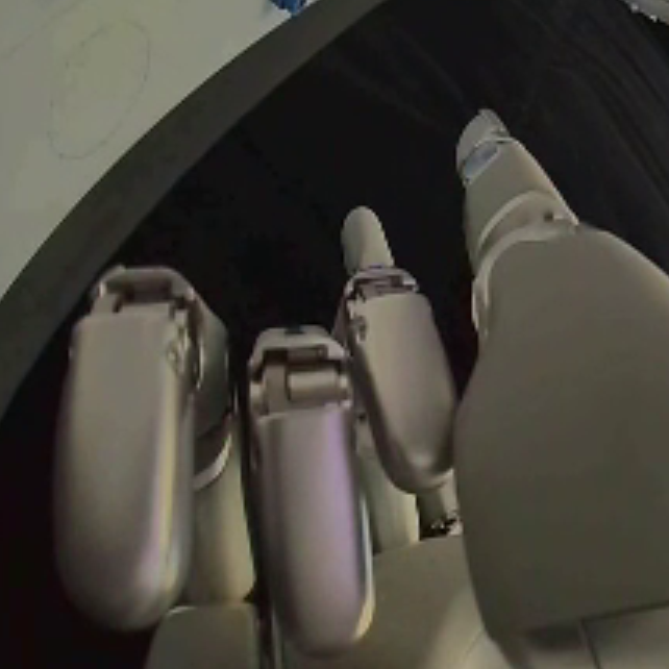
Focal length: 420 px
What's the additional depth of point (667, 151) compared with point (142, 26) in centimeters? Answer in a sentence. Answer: Subtracting the depth of point (142, 26) from that of point (667, 151) gives 126.4cm.
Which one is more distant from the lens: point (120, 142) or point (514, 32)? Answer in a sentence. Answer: Out of point (120, 142) and point (514, 32), the one further from the camera is point (514, 32).
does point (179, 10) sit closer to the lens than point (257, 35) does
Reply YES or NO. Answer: YES
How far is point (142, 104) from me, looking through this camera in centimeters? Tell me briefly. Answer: The picture puts point (142, 104) at a depth of 22.7cm.
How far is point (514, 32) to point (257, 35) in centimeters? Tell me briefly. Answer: The Euclidean distance from point (514, 32) to point (257, 35) measures 136.0cm.
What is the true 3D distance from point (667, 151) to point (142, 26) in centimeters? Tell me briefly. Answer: Point (142, 26) lies at a distance from point (667, 151) of about 213.0cm.
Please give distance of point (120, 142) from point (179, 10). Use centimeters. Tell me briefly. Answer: Point (179, 10) lies at a distance from point (120, 142) of about 6.9cm.
